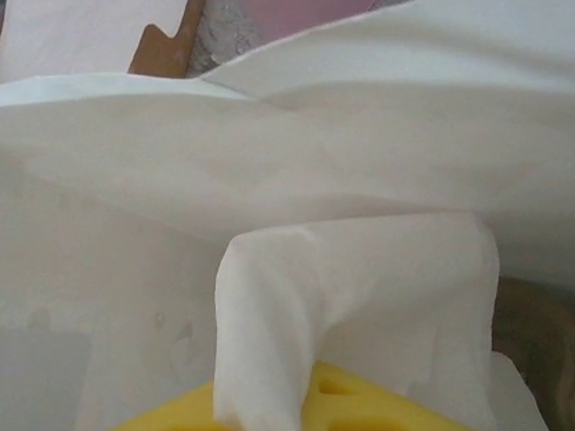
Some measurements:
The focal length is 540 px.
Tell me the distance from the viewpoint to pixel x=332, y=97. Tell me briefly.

Looking through the camera, pixel x=332, y=97 is about 7.7 cm away.

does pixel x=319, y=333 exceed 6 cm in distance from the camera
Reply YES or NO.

YES

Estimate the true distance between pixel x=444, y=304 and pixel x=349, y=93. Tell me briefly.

Pixel x=349, y=93 lies at a distance from pixel x=444, y=304 of about 4.9 cm.

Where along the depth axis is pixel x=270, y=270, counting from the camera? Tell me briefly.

The camera is separated from pixel x=270, y=270 by 8.6 cm.

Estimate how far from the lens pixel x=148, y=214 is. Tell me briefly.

In this image, the depth of pixel x=148, y=214 is roughly 12.5 cm.

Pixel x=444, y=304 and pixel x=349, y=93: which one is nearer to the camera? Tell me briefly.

Measured from the camera, the closer of pixel x=444, y=304 and pixel x=349, y=93 is pixel x=349, y=93.

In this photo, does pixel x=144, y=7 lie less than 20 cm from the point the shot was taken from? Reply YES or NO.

NO

